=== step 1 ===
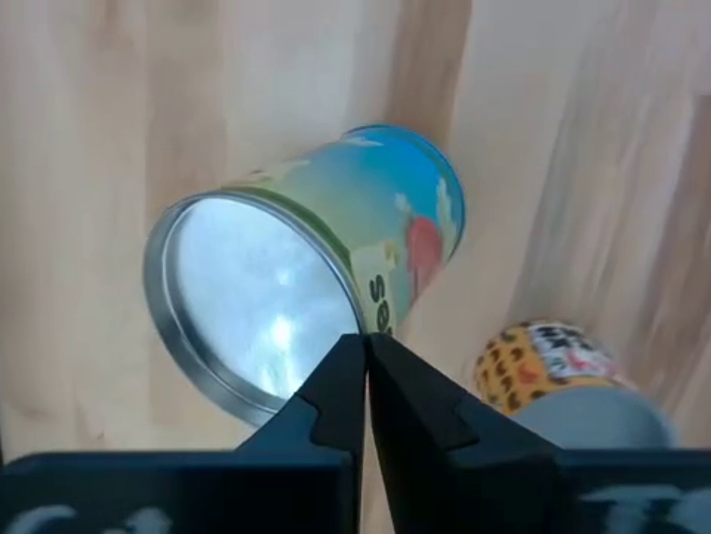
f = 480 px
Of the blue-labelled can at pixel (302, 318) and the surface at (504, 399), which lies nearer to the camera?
the blue-labelled can at pixel (302, 318)
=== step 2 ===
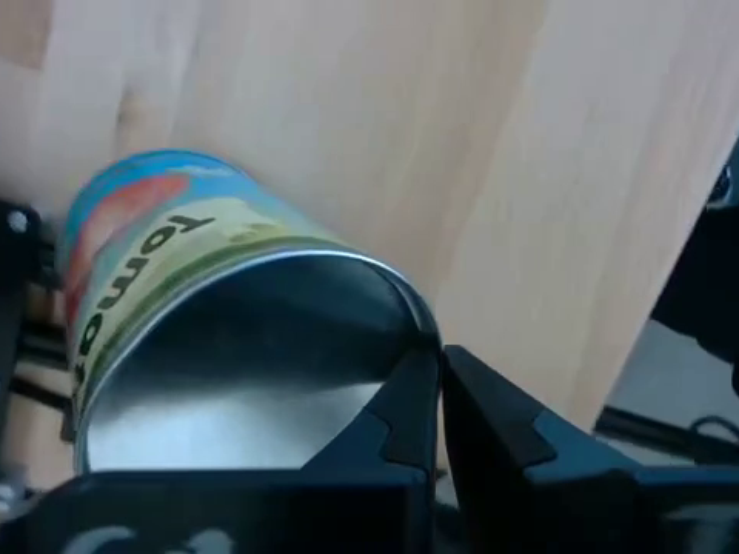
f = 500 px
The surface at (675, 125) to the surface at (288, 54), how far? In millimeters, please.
218 millimetres
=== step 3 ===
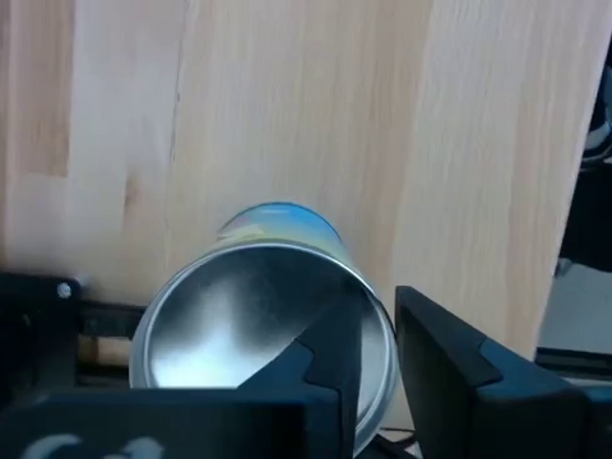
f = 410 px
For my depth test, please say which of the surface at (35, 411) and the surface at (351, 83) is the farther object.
the surface at (351, 83)
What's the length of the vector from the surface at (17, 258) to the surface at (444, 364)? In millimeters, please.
373 millimetres
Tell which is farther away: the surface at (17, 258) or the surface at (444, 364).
the surface at (17, 258)
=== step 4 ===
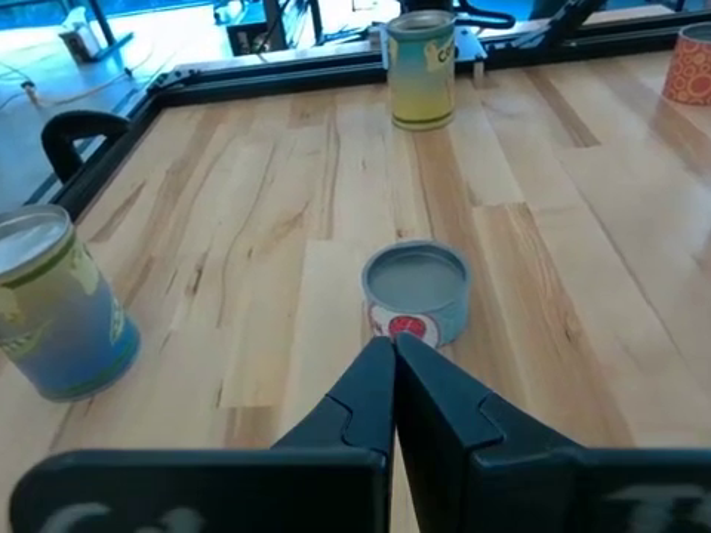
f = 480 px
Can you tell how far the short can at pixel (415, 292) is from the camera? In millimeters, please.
288 millimetres
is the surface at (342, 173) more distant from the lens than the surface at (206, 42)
nope
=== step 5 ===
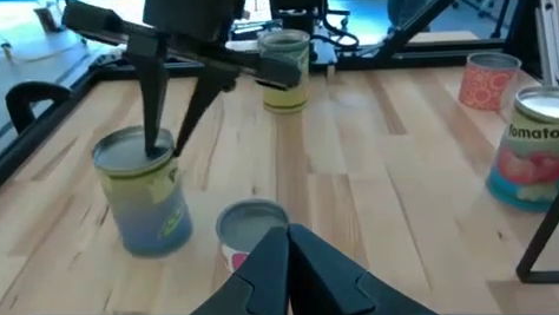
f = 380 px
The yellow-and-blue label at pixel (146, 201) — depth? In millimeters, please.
302 millimetres
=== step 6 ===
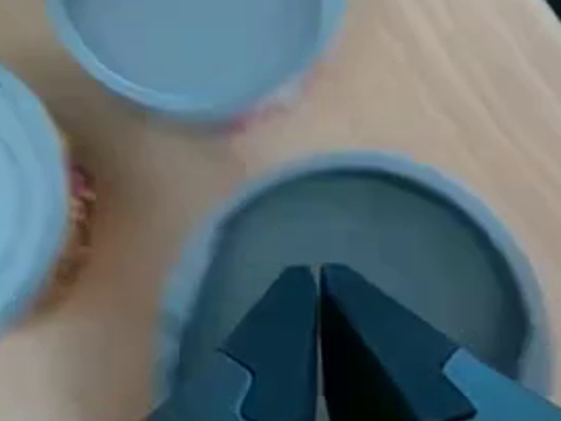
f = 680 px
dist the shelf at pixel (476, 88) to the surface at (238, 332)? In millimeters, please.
112 millimetres
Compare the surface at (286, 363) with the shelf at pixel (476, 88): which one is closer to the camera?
the surface at (286, 363)
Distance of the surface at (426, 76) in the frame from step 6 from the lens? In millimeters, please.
168 millimetres
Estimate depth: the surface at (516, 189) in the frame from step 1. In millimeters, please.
210 millimetres
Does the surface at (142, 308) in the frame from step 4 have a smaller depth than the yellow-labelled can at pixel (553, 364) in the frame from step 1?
nope
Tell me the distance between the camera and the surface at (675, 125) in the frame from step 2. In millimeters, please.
183 millimetres
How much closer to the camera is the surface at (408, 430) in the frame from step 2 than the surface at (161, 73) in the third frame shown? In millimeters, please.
257 millimetres
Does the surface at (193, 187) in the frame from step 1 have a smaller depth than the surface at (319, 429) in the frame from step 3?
nope
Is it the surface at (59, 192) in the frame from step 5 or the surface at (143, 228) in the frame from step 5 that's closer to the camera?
the surface at (143, 228) in the frame from step 5
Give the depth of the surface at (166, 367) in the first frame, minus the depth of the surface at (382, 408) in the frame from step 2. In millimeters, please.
173 millimetres
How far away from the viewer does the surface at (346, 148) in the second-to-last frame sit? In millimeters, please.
474 millimetres
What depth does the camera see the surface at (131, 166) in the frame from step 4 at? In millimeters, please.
517 millimetres
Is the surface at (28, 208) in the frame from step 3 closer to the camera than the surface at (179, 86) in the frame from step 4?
yep
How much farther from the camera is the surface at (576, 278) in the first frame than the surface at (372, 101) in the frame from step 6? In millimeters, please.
55 millimetres
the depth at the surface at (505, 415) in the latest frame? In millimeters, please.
62 millimetres
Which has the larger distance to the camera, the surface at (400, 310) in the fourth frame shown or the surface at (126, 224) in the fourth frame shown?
the surface at (126, 224) in the fourth frame shown
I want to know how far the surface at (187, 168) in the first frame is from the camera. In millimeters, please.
215 millimetres
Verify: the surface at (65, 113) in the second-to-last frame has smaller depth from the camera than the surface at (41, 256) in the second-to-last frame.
nope
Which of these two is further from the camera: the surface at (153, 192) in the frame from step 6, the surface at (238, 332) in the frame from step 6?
the surface at (153, 192) in the frame from step 6
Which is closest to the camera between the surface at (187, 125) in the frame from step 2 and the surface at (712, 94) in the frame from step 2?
the surface at (712, 94) in the frame from step 2
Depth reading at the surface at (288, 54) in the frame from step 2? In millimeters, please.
304 millimetres
